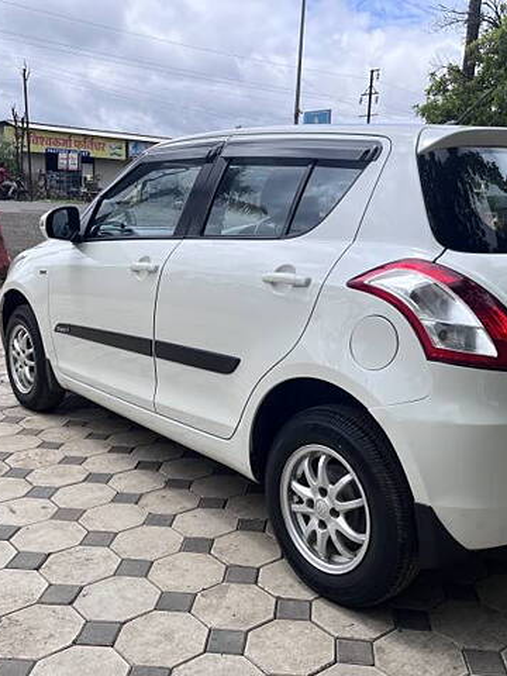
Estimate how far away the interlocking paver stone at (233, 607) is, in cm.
247.7
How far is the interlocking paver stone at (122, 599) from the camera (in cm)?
249.4
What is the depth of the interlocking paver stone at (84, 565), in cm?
270.7
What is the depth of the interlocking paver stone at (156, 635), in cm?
228.3
